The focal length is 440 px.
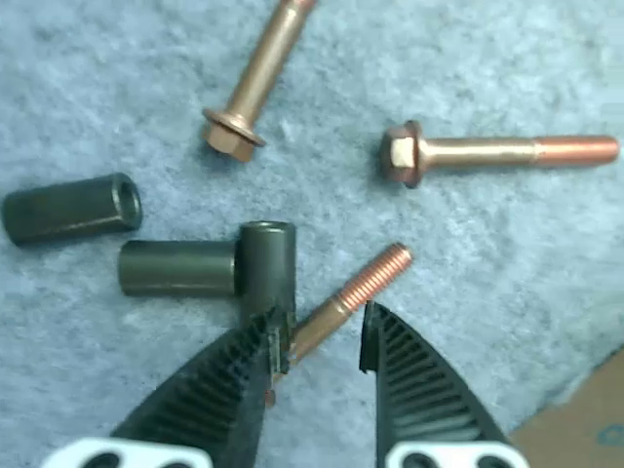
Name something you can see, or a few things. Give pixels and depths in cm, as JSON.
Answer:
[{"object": "copper bolt", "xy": [363, 276], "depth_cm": 14.5}, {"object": "grey tabletop", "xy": [526, 253], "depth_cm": 15.1}]

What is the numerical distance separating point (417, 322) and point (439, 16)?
100mm

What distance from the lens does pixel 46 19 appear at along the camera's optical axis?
13.3cm

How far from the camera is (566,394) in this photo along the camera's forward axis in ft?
0.523

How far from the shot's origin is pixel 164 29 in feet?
0.442

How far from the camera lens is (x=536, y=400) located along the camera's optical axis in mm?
161

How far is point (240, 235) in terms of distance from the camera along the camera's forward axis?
13.7 cm

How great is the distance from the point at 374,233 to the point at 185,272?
0.062 metres

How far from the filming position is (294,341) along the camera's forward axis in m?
0.145

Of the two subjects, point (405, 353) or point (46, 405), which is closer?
point (405, 353)

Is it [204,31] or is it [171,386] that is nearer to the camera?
[171,386]

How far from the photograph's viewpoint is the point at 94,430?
0.512ft

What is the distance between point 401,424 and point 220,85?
0.110m

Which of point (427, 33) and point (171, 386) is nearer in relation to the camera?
point (171, 386)

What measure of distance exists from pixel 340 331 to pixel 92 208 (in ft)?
0.289

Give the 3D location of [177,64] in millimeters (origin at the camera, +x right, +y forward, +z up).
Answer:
(-45, 137, 53)

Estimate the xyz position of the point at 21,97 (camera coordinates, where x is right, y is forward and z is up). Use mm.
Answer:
(-94, 136, 43)

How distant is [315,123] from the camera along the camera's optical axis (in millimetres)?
141
